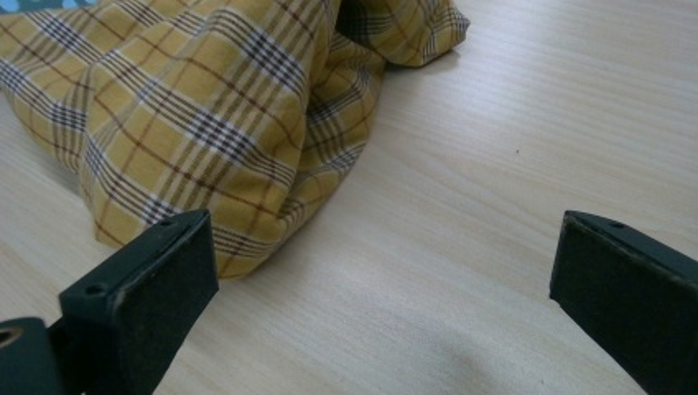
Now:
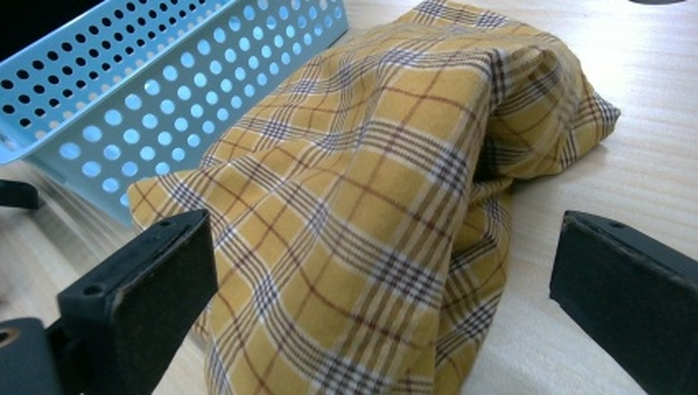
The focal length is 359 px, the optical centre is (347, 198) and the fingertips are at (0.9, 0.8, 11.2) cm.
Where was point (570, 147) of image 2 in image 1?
[431, 44]
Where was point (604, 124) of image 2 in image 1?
[458, 30]
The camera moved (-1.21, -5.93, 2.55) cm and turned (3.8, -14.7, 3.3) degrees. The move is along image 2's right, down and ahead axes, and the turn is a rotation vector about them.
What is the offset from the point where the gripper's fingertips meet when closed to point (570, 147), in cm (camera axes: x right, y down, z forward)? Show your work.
Match in image 1: (431, 44)
Lens distortion: small
Without the rotation = (431, 44) rotated by (-3.8, 14.7, -3.3) degrees = (523, 51)
Shift in y = 51 - 147 = -96 px
Pixels from centre = 51 - 198 = -147 px
Depth = (focal length × move down - pixels from centre × move ahead) / shift = (359 × (-5.93) - (-147) × 2.55) / (-96) = (-2128.87 - (-374.85)) / (-96) = -1754.02 / (-96) = 18.3 cm
Right of the camera = (x - centre x) × depth / focal length = (570 - 347) × 18.3 / 359 = 11.4 cm
Down from the camera = (y - centre y) × depth / focal length = (147 - 198) × 18.3 / 359 = -2.6 cm
From the fingertips = (right, down, depth) - fingertips = (11.4, -2.6, 18.3) - (0.9, 0.8, 11.2) = (10.5, -3.4, 7.1) cm
Would closing now pinch that exact spot? no
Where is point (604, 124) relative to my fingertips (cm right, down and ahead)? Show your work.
Match in image 1: (458, 30)
Lens distortion: small
Without the rotation = (458, 30) rotated by (-3.8, 14.7, -3.3) degrees = (554, 31)
Shift in y = 31 - 124 = -93 px
Pixels from centre = 31 - 198 = -167 px
Depth = (focal length × move down - pixels from centre × move ahead) / shift = (359 × (-5.93) - (-167) × 2.55) / (-93) = (-2128.87 - (-425.85)) / (-93) = -1703.02 / (-93) = 18.3 cm
Right of the camera ≈ 13.3 cm
Down from the camera ≈ -3.8 cm
From the fingertips = (right, down, depth) - fingertips = (13.3, -3.8, 18.3) - (0.9, 0.8, 11.2) = (12.4, -4.6, 7.1) cm
Would closing now pinch that exact spot? no
